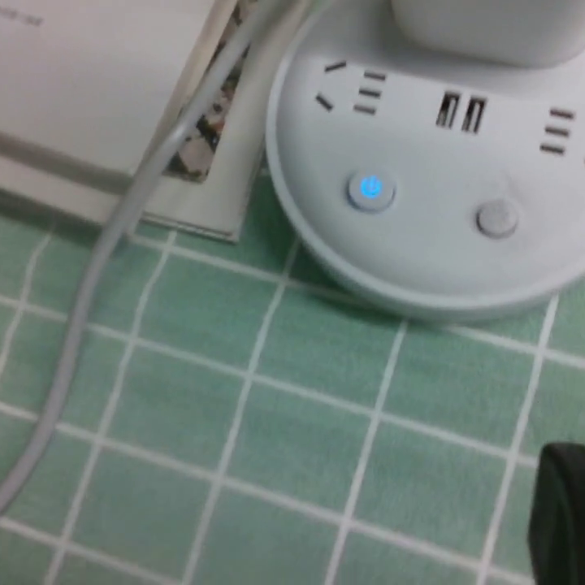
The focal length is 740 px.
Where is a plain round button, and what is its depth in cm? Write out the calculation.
Location: (370, 188)
Opposite edges: (348, 192), (395, 192)
Apparent size = 395 − 348 = 47 px
Physical size ≈ 1.6 cm
Distance from the camera = focal length × physical size / apparent size = 740 × 1.6 / 47 = 25.2 cm
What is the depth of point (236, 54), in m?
0.265
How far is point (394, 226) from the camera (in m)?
0.244
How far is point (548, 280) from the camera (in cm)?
23.8
